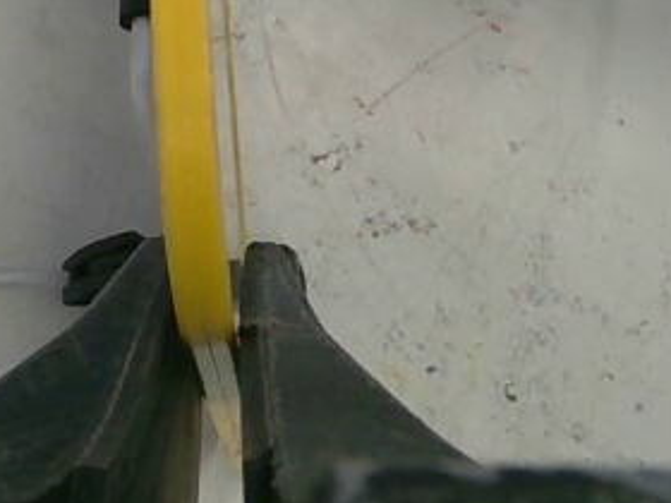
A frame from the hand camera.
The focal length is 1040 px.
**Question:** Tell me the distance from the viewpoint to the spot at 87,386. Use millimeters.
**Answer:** 93mm.

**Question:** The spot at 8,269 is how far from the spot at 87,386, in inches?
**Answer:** 8.4in.

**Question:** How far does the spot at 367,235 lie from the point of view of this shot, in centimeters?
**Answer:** 35.8cm.

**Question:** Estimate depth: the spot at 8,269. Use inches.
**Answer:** 11.6in.

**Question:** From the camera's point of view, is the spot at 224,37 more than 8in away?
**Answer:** Yes.

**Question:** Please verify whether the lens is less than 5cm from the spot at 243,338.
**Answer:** No.

